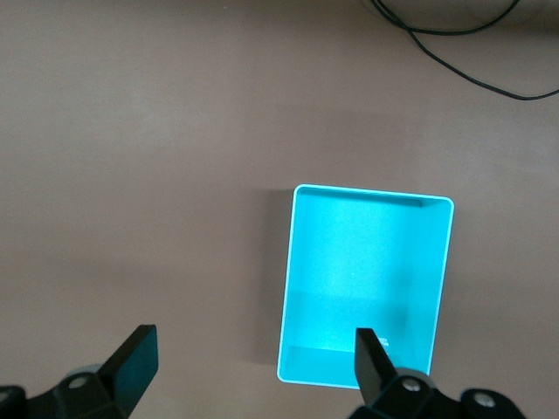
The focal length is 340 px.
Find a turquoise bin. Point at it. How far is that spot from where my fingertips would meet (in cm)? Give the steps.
Where the fingertips would meet: at (259, 333), depth: about 16.4 cm
Turquoise bin: at (369, 249), depth: about 61.1 cm
Ahead = object depth - fingertip depth = 61.1 - 16.4 = 44.7 cm
Right of the fingertips: about 17.0 cm
Down from the fingertips: about 1.0 cm
Straight-line distance = sqrt(ahead^2 + right^2 + down^2) = sqrt(44.7^2 + 17.0^2 + 1.0^2) = 47.8 cm
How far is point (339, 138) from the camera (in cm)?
59.2
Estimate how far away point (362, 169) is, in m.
0.597
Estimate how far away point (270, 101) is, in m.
0.590
